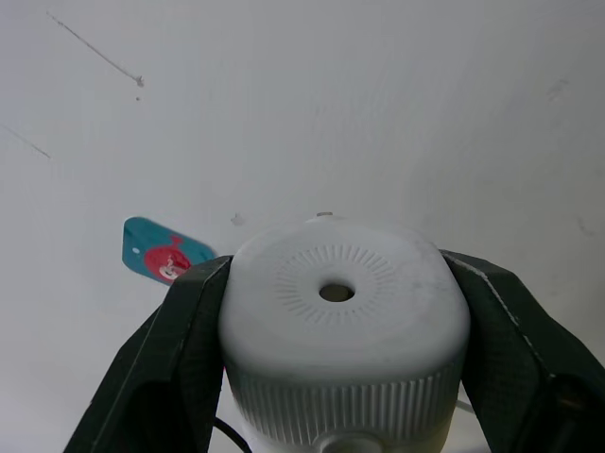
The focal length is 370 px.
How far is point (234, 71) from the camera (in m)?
0.214
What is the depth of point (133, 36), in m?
0.212
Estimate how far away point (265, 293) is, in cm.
8.2
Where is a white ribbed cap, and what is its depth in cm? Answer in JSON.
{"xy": [366, 363], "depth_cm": 6.6}
